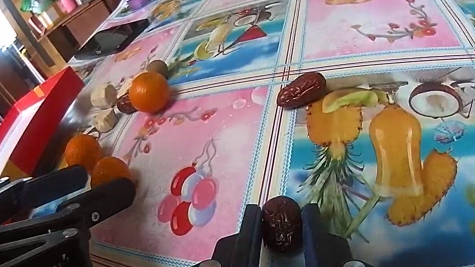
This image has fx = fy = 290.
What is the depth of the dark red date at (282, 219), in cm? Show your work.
Actual size ≈ 2.6 cm
Edge pixels: (282, 195), (282, 254)
Apparent size = 254 - 195 = 59 px
Distance from the camera = focal length * actual size / apparent size = 290 * 2.6 / 59 = 12.8 cm
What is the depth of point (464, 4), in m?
0.204
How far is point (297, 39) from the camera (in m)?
0.229
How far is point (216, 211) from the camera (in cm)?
14.6
